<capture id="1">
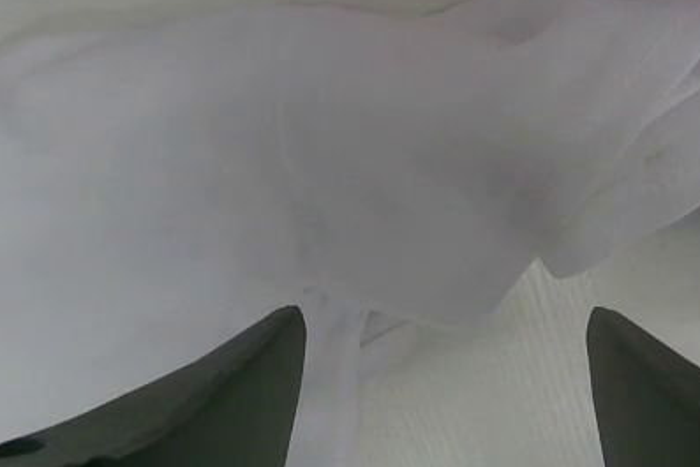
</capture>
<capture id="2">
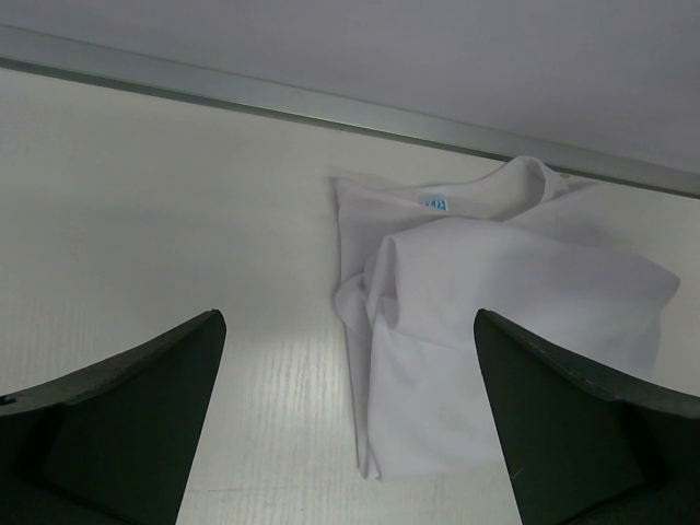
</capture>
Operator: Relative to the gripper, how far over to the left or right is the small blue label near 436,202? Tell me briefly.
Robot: Roughly 7 cm right.
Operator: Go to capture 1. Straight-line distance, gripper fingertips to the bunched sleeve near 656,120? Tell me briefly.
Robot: Estimated at 6 cm.
